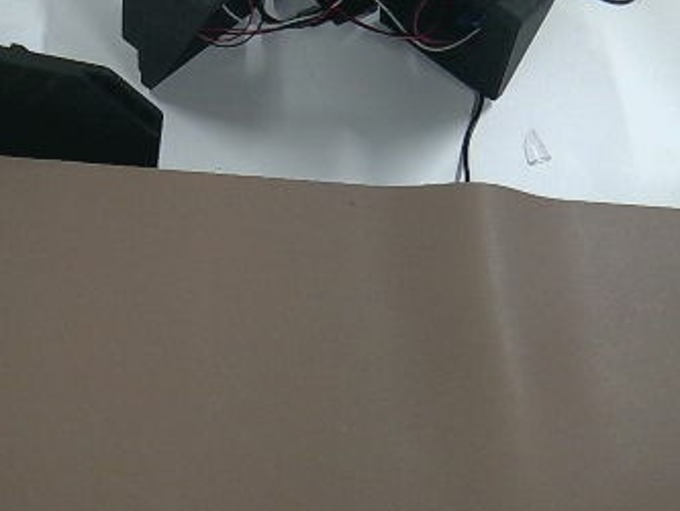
Query: Quick one: depth of the point at (99,446) in centimetres? No need to be exact.
Result: 46cm.
Query: From this vantage point, how far off is the point at (325,31) in centimetres? No need to be exact.
Result: 74cm.
Query: I need to know which of the point at (366,70) and the point at (464,377) is farther from the camera.
Result: The point at (366,70).
Query: distance camera the point at (474,133)
[centimetres] No need to be exact.
Result: 73cm.
Query: What's the distance to the point at (466,250) from the camera position in centimetres? No need to be exact.
Result: 55cm.
